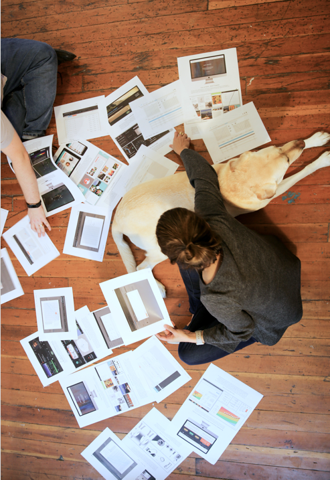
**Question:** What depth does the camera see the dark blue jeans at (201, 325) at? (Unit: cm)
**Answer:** 107.0

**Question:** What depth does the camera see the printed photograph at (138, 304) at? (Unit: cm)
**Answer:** 115.4

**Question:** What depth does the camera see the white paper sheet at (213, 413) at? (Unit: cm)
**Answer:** 111.9

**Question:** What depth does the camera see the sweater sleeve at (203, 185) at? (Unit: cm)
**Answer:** 85.8

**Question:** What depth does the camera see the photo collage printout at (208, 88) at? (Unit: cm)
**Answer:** 115.1

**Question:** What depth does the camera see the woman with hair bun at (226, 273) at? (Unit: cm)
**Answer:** 77.0

